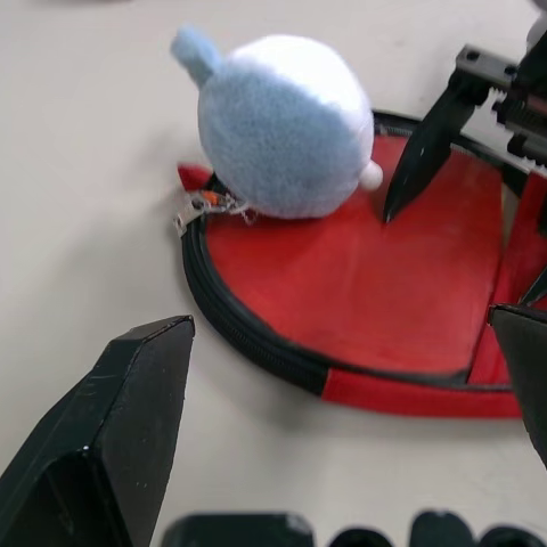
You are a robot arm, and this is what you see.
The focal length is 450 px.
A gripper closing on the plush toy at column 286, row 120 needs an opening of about 3 inches.
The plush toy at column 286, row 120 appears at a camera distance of 7 inches.
